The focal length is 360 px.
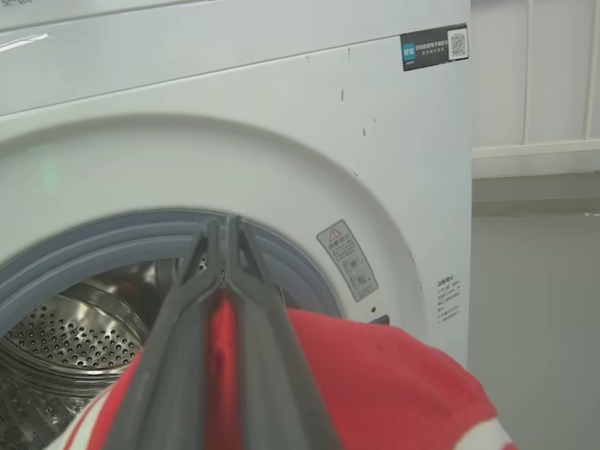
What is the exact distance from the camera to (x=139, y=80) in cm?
17.8

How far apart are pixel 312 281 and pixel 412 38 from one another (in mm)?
191

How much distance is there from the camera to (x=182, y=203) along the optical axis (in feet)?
0.741

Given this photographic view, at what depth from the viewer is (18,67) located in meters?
0.149

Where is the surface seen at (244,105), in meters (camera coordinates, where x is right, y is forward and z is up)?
(-0.033, 0.211, 0.071)

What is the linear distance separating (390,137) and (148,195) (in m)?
0.174

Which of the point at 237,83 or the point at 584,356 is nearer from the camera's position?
the point at 237,83

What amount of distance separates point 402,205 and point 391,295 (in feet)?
0.312

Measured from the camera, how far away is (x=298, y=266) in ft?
0.942

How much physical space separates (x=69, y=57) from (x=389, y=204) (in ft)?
0.766

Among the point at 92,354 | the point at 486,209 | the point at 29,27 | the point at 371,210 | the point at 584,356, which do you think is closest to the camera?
the point at 29,27

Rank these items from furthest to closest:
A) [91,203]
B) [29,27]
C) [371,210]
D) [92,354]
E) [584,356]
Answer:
[584,356], [92,354], [371,210], [91,203], [29,27]

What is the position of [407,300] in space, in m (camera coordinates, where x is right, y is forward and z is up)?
(0.094, 0.352, -0.067)

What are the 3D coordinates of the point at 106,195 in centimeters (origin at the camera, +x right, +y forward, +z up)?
(-11.5, 20.0, 1.8)

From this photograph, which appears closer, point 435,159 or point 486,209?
point 435,159

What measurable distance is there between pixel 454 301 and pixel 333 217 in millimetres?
159

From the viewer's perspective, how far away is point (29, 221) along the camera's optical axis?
0.183m

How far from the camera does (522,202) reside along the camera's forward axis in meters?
1.563

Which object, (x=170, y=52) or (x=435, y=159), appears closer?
(x=170, y=52)

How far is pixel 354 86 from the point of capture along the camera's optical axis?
0.246 metres

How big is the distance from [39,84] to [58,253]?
0.096 m

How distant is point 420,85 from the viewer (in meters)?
0.273

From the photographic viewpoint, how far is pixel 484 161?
1791mm
